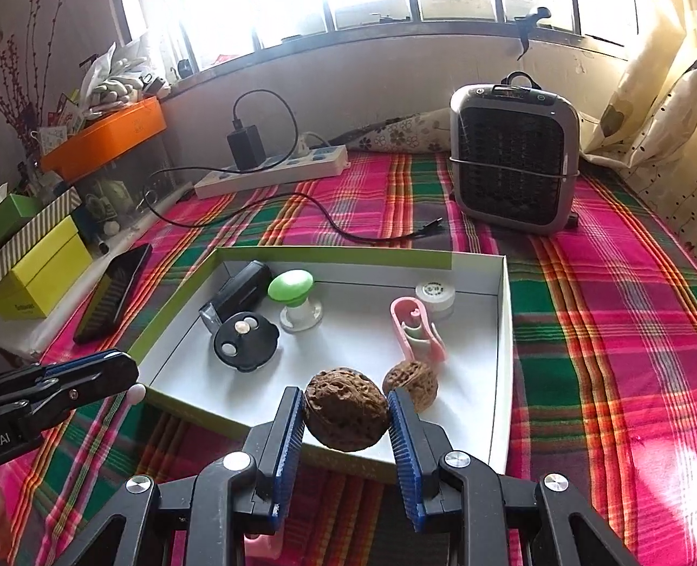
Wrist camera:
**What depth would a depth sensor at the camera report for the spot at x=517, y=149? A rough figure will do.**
About 0.24m.

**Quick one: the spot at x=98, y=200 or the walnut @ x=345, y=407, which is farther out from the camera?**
The spot at x=98, y=200.

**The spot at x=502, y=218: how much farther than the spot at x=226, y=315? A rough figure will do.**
About 0.05m.

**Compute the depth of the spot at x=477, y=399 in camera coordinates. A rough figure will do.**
About 0.17m.

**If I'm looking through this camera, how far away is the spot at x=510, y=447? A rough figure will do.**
About 0.14m.

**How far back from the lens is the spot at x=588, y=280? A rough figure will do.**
About 0.22m.

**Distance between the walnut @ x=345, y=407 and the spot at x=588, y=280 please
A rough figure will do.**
About 0.23m.

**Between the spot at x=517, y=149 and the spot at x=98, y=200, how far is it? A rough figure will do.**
About 0.67m.

